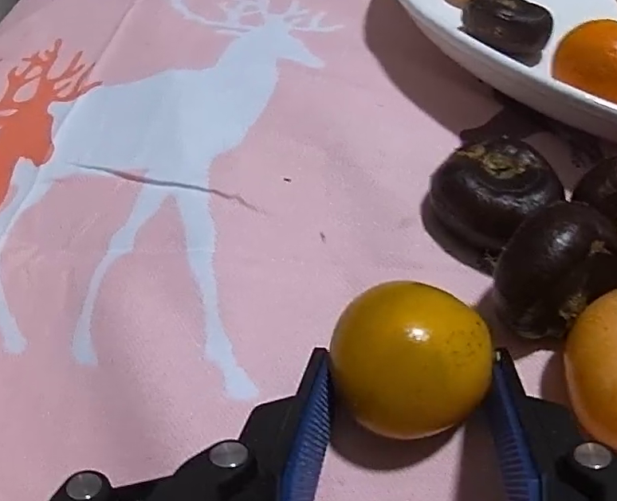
Query: Estimate how far the spot at pixel <113, 409> lies from the spot at pixel <43, 155> in the physical scene.
Result: Close to 0.126 m.
Query: How far away from the viewer does the spot at pixel <261, 462> sit?
Result: 0.082 m from the camera.
Query: Compute the norm of the vector from the spot at pixel <539, 439> to the spot at pixel <461, 495>.
Result: Straight line: 0.039 m.
Query: Let me know the depth of the spot at pixel <113, 409>.
Result: Around 0.125 m.
Query: For this image, determine the depth of the spot at pixel <277, 423>.
Result: It's roughly 0.092 m from the lens.
Query: The spot at pixel <68, 417> and the spot at pixel <277, 423>: distance?
Result: About 0.074 m apart.
Query: Depth reading at the spot at pixel <43, 155>?
Result: Around 0.194 m.
Query: Is the spot at pixel <539, 439> more in the foreground than the spot at pixel <68, 417>? Answer yes or no.
Result: Yes.
